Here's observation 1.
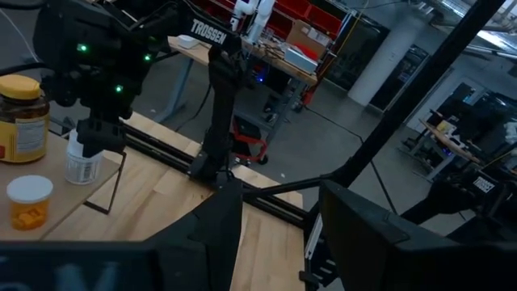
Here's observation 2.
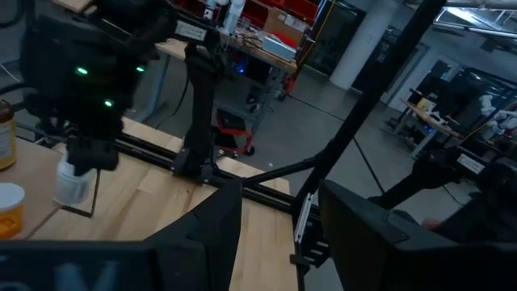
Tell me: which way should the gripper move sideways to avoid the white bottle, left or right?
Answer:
right
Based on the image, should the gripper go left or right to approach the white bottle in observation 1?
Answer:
left
